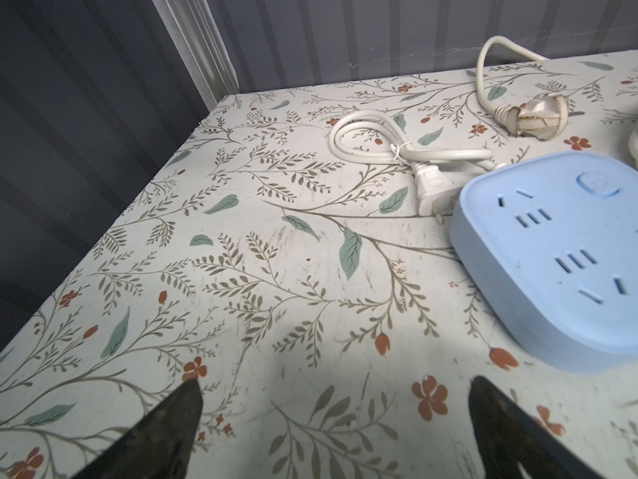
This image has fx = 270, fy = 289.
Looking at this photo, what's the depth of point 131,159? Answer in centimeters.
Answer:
32.6cm
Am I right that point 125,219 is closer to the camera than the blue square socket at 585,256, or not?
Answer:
no
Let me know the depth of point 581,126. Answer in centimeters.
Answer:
20.5cm
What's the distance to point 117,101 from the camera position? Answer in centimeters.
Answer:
31.0cm
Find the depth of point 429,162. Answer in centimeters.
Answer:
19.7cm
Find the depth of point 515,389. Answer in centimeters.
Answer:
11.6cm
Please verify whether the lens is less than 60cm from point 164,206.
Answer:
yes
